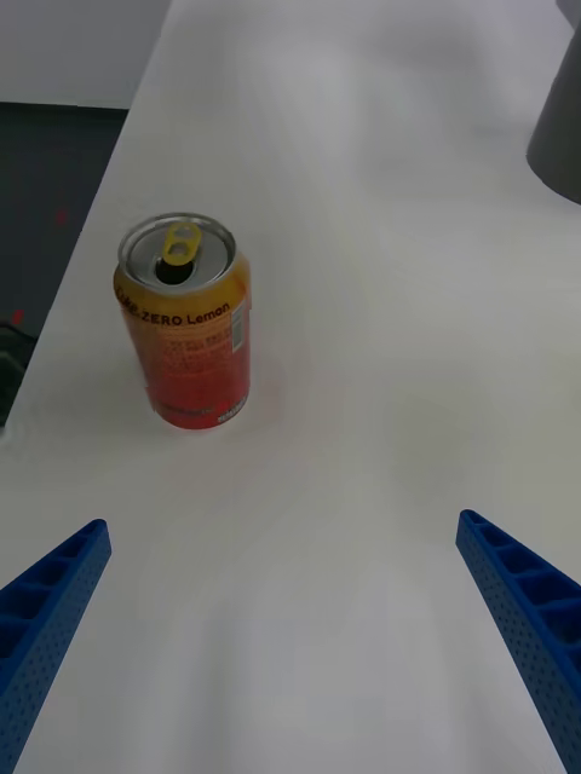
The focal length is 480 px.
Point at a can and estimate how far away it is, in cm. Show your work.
Location: (185, 324)
Edge pixels: (126, 321), (248, 321)
Size in pixels = 248 − 126 = 122 px
Real size ≈ 6.0 cm
Distance from the camera = focal length × real size / size in pixels = 480 × 6.0 / 122 = 23.6 cm
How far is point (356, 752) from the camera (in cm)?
21.8
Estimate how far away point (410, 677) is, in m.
0.237
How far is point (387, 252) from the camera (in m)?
0.416
